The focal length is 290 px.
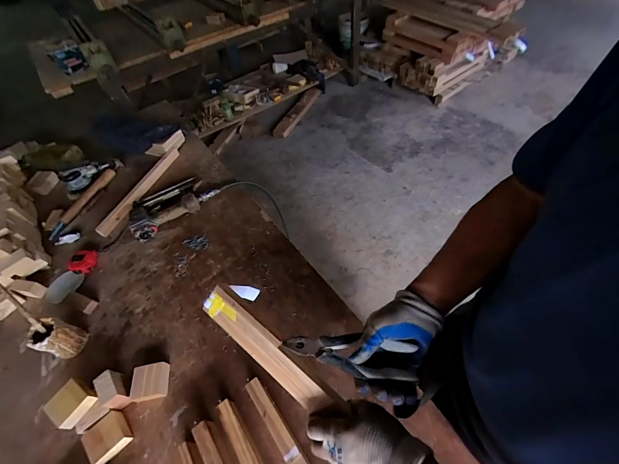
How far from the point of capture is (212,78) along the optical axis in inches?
81.76

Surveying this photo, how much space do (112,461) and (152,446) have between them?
0.069 metres

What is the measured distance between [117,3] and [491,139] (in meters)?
2.487

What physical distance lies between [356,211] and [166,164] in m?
1.075

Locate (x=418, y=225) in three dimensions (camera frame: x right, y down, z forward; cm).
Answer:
(61.4, -3.8, 162.5)

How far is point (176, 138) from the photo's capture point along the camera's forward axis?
3.313 feet

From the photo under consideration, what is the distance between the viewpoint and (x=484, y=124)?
6.503ft

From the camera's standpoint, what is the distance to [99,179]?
94.9cm

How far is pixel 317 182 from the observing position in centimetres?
186.0

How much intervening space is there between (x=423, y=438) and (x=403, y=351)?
206mm

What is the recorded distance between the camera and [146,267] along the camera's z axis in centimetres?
78.1

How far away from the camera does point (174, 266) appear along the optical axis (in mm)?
771

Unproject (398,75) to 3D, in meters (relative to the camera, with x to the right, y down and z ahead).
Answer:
(0.629, -1.105, 2.029)

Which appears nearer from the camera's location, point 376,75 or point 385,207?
point 385,207

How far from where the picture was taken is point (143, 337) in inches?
26.32

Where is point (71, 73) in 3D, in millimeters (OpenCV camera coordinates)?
(-1130, -752, 1367)

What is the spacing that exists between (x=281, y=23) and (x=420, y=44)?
2.786ft

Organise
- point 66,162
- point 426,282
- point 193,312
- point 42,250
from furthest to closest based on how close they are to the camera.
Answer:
point 66,162, point 42,250, point 193,312, point 426,282

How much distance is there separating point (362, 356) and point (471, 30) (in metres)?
2.376

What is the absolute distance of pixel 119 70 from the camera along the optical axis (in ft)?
4.482

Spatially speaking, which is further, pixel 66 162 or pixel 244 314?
pixel 66 162

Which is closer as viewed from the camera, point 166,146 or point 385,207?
point 166,146

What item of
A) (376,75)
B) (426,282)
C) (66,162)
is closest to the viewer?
(426,282)
